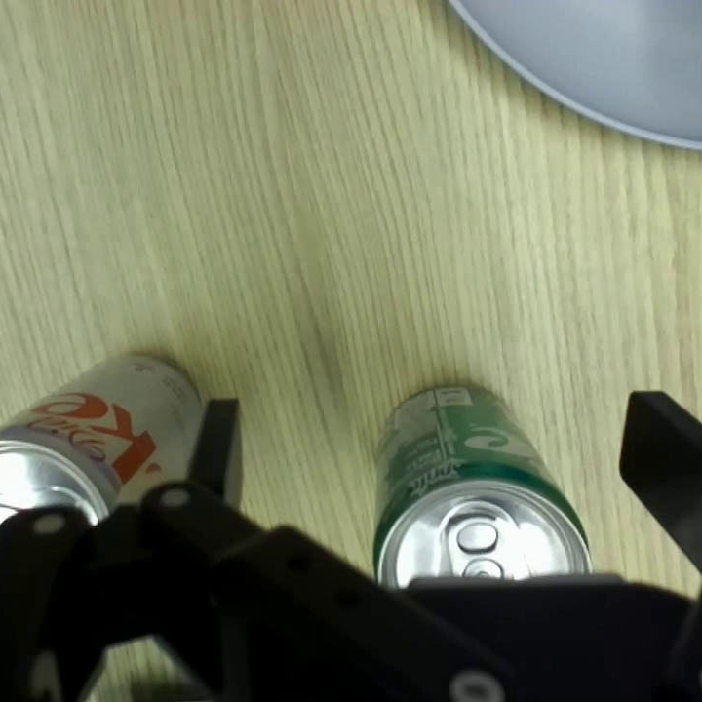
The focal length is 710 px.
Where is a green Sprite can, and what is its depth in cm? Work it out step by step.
Location: (478, 487)
Edge pixels: (377, 489), (550, 477)
Apparent span = sqrt((550 - 377)^2 + (489 - 477)^2) = 173 px
True span ≈ 4.8 cm
Depth = focal length * true span / apparent span = 710 * 4.8 / 173 = 19.7 cm
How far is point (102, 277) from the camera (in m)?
0.29
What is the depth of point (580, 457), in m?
0.28
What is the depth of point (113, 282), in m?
0.29
